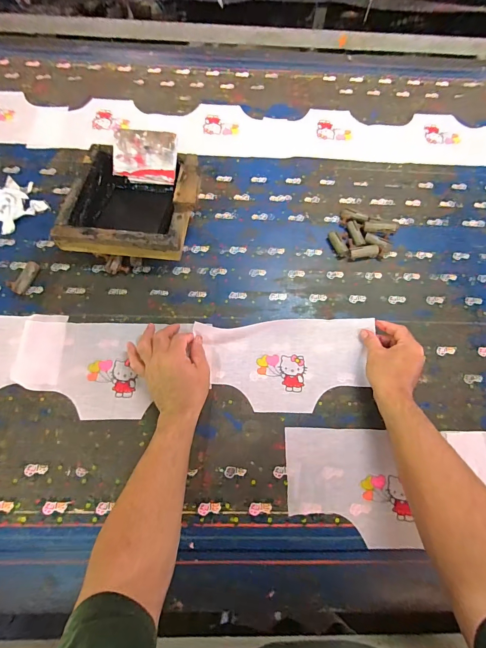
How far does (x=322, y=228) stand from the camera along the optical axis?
676 mm

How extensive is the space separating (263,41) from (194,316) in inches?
34.75

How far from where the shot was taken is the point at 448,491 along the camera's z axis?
0.380m

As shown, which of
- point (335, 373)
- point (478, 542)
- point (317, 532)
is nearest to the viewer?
point (478, 542)

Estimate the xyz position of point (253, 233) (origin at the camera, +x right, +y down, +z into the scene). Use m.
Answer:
(0.023, -0.188, 0.669)

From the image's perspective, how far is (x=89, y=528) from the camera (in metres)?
0.474

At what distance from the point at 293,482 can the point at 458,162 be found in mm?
814

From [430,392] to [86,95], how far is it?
3.376 ft

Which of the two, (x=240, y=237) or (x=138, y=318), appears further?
(x=240, y=237)

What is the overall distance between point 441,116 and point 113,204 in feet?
2.753

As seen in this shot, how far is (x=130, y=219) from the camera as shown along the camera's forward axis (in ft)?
2.143

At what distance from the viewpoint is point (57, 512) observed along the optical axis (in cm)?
47.8

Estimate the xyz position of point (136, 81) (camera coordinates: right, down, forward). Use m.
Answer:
(-0.272, -0.622, 0.829)

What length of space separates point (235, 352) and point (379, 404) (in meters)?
0.246

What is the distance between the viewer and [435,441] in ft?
1.410

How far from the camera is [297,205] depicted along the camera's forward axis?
0.697 meters

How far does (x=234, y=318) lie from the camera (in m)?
0.594

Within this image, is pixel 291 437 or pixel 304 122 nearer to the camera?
pixel 291 437

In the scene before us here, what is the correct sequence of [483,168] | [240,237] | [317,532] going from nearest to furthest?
[317,532] → [240,237] → [483,168]

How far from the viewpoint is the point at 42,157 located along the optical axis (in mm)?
721

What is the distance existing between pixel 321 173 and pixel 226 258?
0.312 metres

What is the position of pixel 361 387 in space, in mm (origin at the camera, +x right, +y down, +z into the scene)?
(203, 109, 556)

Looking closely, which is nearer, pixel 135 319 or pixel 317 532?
pixel 317 532
